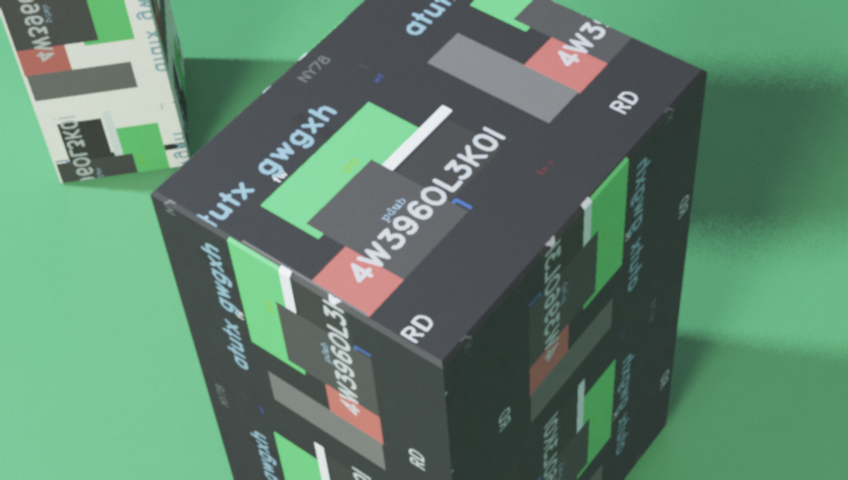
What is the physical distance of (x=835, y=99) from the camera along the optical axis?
1.490 ft

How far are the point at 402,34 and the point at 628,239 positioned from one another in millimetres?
59

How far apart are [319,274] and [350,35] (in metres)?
0.058

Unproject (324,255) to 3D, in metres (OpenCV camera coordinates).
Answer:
(-0.017, 0.003, 0.269)

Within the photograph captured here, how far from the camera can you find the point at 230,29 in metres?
0.487

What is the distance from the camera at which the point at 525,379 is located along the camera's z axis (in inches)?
11.34

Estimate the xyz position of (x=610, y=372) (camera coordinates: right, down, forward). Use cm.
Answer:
(3.9, 2.8, 32.9)

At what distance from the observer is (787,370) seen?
39.6 centimetres

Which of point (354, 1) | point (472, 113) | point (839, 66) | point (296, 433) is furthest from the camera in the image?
point (354, 1)

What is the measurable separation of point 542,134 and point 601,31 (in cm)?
2.9

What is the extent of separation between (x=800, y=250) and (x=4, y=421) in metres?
0.213

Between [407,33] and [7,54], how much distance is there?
0.223 metres

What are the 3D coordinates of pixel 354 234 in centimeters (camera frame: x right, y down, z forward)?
(-1.2, -0.1, 27.2)

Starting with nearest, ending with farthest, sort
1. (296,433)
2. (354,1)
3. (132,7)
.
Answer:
(296,433), (132,7), (354,1)

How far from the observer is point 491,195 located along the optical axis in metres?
0.275

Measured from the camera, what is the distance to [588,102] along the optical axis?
0.946 feet

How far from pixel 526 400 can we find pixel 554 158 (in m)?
0.047

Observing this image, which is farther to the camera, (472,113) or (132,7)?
(132,7)

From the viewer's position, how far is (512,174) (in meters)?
0.278

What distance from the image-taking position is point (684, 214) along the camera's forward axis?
321mm

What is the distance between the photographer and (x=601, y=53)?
11.66 inches

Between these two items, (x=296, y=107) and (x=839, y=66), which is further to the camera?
(x=839, y=66)
